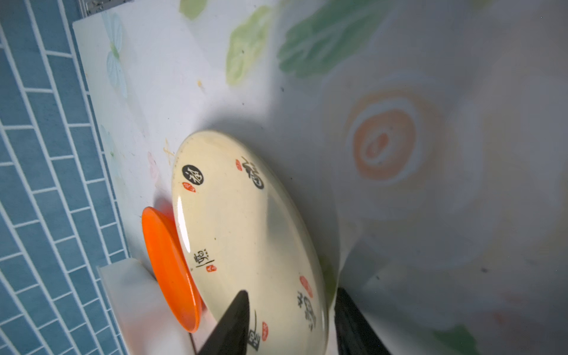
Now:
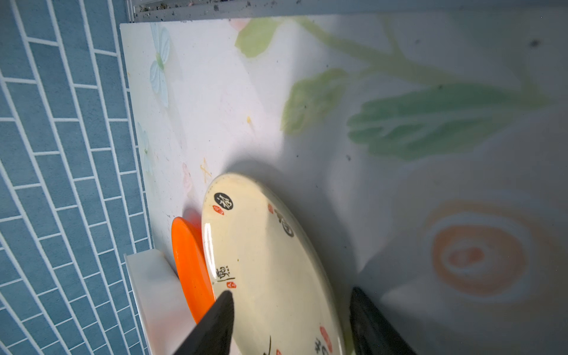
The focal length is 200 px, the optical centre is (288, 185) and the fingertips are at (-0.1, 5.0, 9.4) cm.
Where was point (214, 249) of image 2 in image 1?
[188, 232]
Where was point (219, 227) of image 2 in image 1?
[191, 208]
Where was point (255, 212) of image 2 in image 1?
[225, 176]
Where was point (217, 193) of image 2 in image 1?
[185, 166]
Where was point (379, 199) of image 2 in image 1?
[310, 118]
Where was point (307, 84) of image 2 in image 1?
[242, 30]
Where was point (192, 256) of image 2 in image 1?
[166, 248]
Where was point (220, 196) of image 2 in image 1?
[188, 169]
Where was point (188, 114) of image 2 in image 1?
[147, 98]
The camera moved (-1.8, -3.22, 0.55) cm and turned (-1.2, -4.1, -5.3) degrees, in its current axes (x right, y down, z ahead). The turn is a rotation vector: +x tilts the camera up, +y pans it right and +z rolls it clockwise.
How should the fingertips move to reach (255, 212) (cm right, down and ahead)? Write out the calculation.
Same point in image 1: (225, 176)
Lens distortion: small
Corrected for the turn = (225, 176) rotated by (1.2, 4.1, 5.3) degrees = (242, 167)
Parallax in y = 167 - 212 = -45 px
Pixels from centre = 167 - 185 = -18 px
Depth = (focal length * move down - pixels from centre * move ahead) / parallax = (200 * (-3.22) - (-18) * 0.55) / (-45) = (-644 - (-9.9)) / (-45) = -634.1 / (-45) = 14.1 cm
Right of the camera = (x - centre x) * depth / focal length = (255 - 288) * 14.1 / 200 = -2.3 cm
Down from the camera = (y - centre y) * depth / focal length = (212 - 185) * 14.1 / 200 = 1.9 cm
Offset = (right, down, depth) - fingertips = (-2.3, 1.9, 14.1) - (-0.1, 5.0, 9.4) = (-2.2, -3.1, 4.7) cm
Would the fingertips close on that exact spot? no
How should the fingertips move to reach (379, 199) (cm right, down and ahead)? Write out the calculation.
Same point in image 1: (310, 118)
Lens distortion: small
Corrected for the turn = (310, 118) rotated by (1.2, 4.1, 5.3) degrees = (331, 116)
Parallax in y = 116 - 199 = -83 px
Pixels from centre = 116 - 185 = -69 px
Depth = (focal length * move down - pixels from centre * move ahead) / parallax = (200 * (-3.22) - (-69) * 0.55) / (-83) = (-644 - (-37.95)) / (-83) = -606.05 / (-83) = 7.3 cm
Right of the camera = (x - centre x) * depth / focal length = (379 - 288) * 7.3 / 200 = 3.3 cm
Down from the camera = (y - centre y) * depth / focal length = (199 - 185) * 7.3 / 200 = 0.5 cm
Offset = (right, down, depth) - fingertips = (3.3, 0.5, 7.3) - (-0.1, 5.0, 9.4) = (3.4, -4.5, -2.1) cm
Would the fingertips close on that exact spot? no
